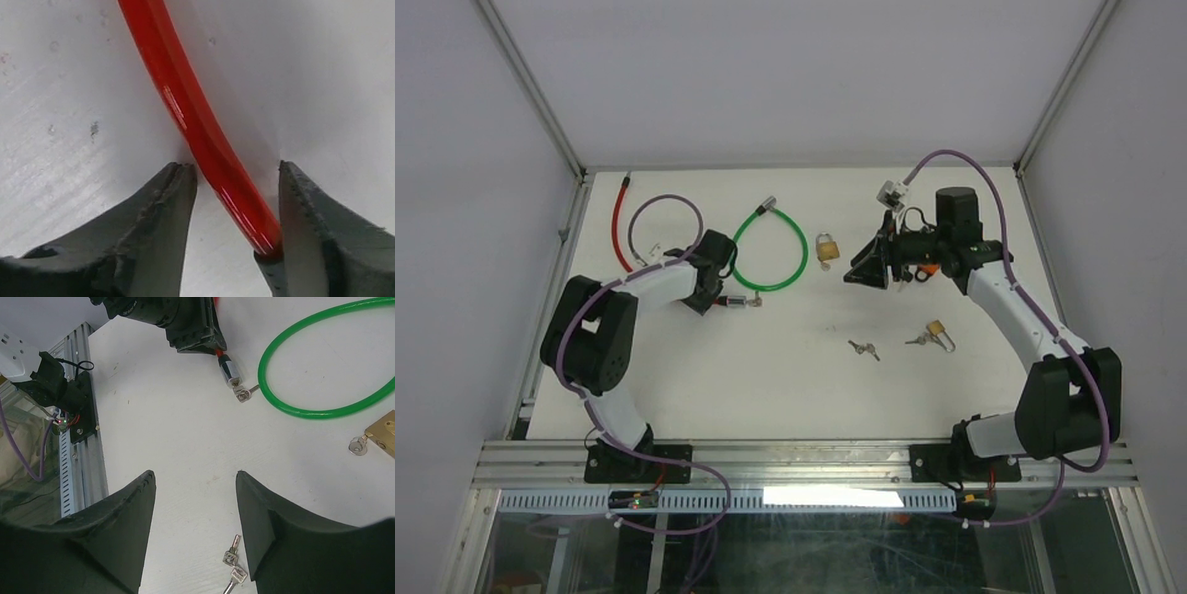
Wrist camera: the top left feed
Query: Which is the more faraway one, the point at (x=240, y=104) or the point at (x=248, y=259)?
Result: point at (x=248, y=259)
Query: What's the camera depth reading for the point at (x=391, y=161) in mm? Just the number.
Result: 161
Query: Now determine: the point at (x=146, y=227) or the point at (x=230, y=177), which is farther from the camera?
Result: point at (x=230, y=177)
Query: Quick one: depth of the point at (x=39, y=67) in mm? Just the number.
Result: 135
Query: Less than 80 mm from the camera: is that where the point at (x=217, y=58) is? (Y/N)
Result: N
Query: Kindly provide the distance between the point at (x=230, y=177) and the point at (x=39, y=67). Give it in mm. Just the number.
Result: 69
